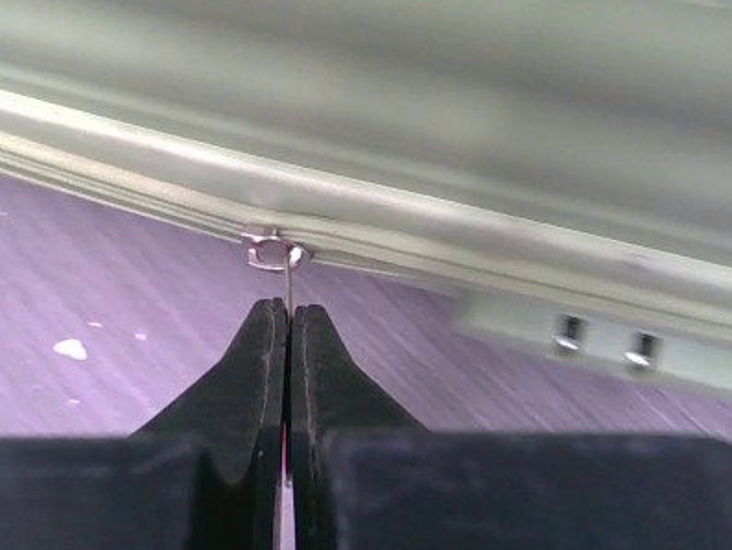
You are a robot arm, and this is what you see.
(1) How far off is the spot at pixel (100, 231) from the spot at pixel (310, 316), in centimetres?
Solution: Just about 17.4 centimetres.
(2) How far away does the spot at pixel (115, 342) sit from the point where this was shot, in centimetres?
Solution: That's 26.8 centimetres.
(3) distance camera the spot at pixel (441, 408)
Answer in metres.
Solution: 0.266 metres from the camera.
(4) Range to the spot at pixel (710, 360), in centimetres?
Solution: 12.4 centimetres from the camera.
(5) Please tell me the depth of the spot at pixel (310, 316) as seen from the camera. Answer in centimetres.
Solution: That's 13.2 centimetres.
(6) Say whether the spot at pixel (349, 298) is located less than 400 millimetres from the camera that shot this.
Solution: yep
